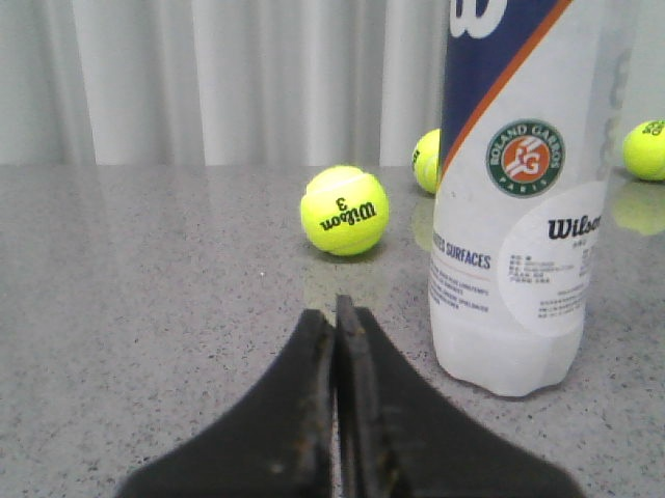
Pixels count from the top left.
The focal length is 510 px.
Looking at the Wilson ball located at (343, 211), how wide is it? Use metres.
0.066 m
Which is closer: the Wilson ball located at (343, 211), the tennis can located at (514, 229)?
the tennis can
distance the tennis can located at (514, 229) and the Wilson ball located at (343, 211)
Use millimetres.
166 mm
